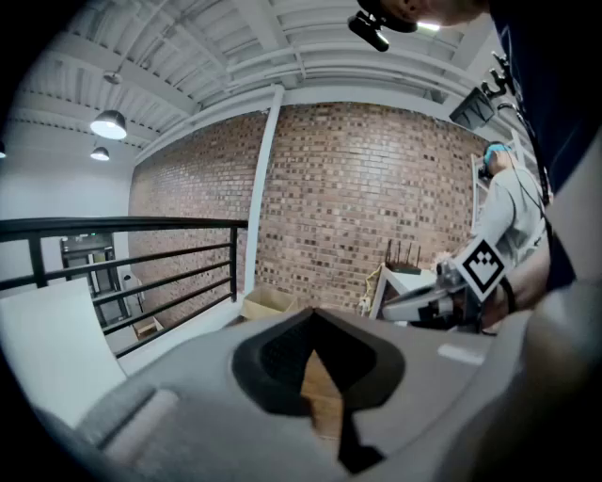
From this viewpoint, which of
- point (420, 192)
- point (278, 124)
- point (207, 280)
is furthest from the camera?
point (207, 280)

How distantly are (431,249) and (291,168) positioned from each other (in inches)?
59.66

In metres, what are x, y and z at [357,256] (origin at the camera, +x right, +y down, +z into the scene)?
(0.466, 0.149, 1.196)

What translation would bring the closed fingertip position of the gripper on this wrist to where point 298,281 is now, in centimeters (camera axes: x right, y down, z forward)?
(-6.8, 34.4, 121.0)

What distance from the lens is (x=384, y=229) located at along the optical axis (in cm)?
112.9

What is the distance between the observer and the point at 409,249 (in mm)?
1087

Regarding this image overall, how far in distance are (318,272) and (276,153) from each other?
49.00 inches

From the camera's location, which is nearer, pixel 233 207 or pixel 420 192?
pixel 420 192

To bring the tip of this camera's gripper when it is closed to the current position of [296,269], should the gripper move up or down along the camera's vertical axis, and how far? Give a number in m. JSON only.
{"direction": "down", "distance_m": 0.232}

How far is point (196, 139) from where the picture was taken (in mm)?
1569

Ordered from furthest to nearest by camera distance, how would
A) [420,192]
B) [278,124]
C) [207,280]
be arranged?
[207,280], [278,124], [420,192]

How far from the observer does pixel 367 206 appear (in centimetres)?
114.7

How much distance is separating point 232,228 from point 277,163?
0.766 meters

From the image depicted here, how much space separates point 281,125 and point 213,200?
1149mm

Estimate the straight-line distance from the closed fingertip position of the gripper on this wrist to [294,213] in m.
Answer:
1.216

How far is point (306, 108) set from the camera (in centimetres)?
118.5

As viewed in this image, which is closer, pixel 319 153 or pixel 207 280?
pixel 319 153

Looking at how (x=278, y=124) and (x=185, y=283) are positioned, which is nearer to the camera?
(x=278, y=124)

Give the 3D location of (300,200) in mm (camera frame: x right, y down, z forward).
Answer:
(-41, -355, 1267)

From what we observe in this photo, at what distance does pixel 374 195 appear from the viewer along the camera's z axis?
44.34 inches

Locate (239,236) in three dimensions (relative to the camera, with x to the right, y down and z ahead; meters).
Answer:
(-0.692, -0.030, 1.412)

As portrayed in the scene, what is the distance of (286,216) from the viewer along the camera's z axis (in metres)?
1.304

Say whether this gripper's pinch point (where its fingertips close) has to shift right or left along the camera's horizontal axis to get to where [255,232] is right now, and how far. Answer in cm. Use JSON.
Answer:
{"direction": "left", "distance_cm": 46.0}

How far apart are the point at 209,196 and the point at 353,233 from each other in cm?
169.6

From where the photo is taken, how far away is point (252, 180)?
1365 millimetres

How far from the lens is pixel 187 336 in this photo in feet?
2.510

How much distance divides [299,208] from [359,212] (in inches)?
21.12
